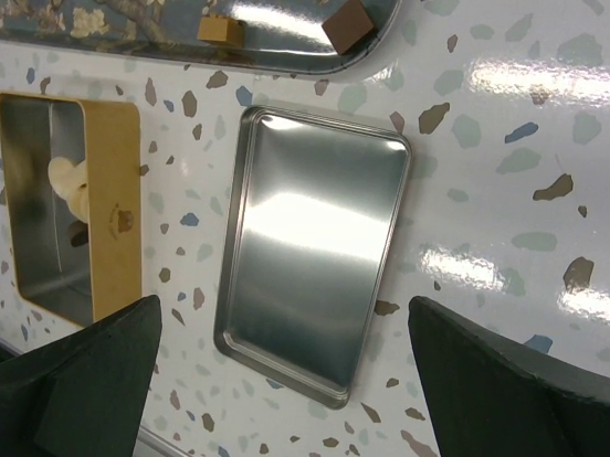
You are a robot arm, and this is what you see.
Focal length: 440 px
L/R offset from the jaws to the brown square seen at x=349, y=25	Right 1.3 in
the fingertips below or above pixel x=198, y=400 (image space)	Above
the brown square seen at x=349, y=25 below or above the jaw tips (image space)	Above
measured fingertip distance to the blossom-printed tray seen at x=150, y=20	10.7 in
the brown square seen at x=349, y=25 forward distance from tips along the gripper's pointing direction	6.3 in
